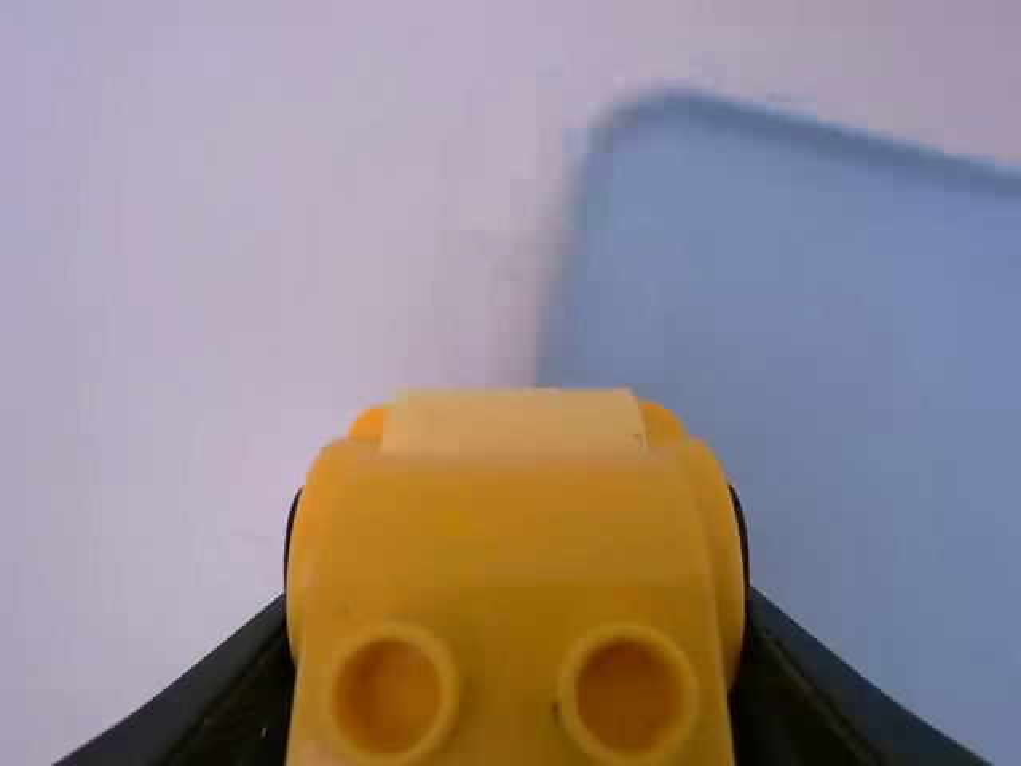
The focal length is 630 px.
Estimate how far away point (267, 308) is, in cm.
19.0
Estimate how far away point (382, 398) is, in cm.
18.8
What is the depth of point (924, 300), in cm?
20.1
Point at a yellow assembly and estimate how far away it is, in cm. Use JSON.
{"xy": [516, 567], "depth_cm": 6.4}
